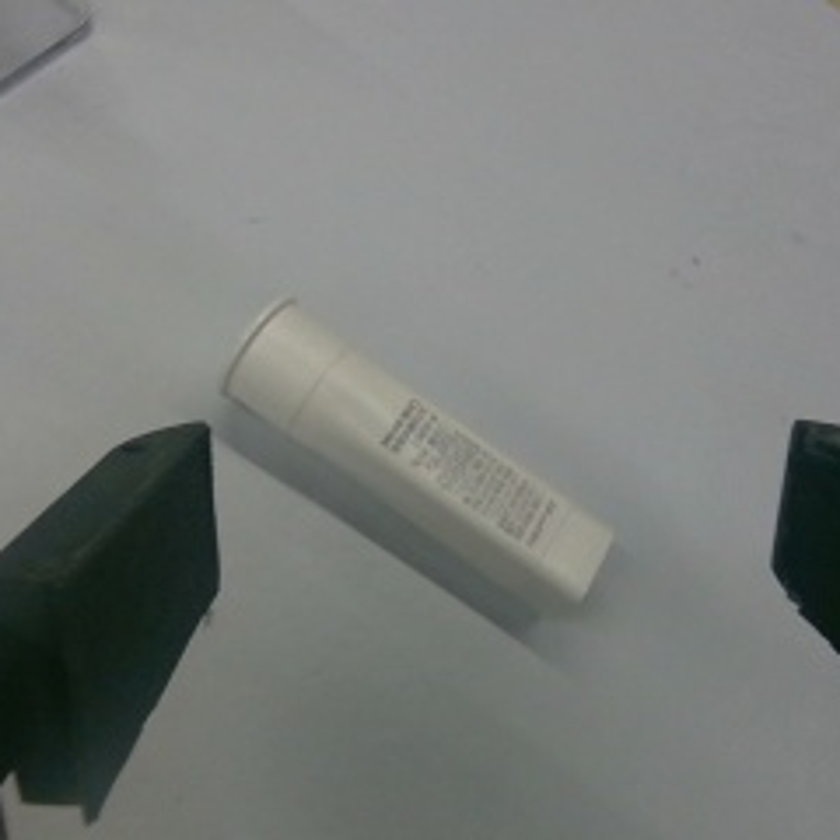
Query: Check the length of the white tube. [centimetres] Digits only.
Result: 8.6
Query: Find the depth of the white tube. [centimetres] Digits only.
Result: 15.6
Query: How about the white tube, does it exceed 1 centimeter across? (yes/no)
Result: yes
